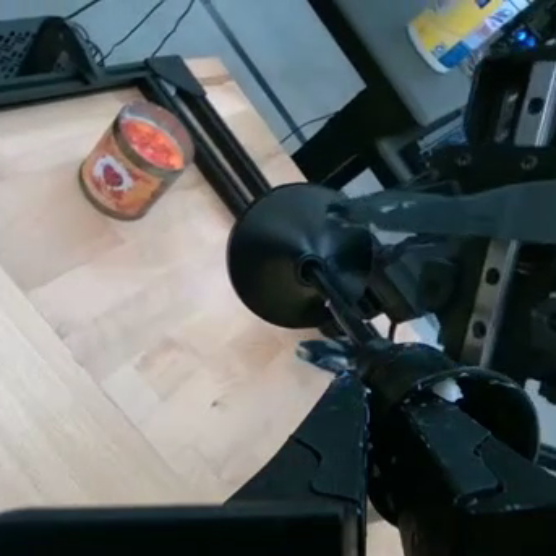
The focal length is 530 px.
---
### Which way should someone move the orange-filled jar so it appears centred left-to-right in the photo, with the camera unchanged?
Right.

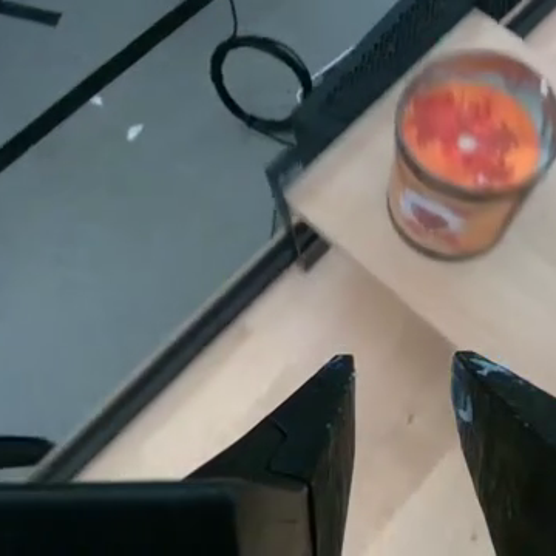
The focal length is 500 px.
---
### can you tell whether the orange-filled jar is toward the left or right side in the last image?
Right.

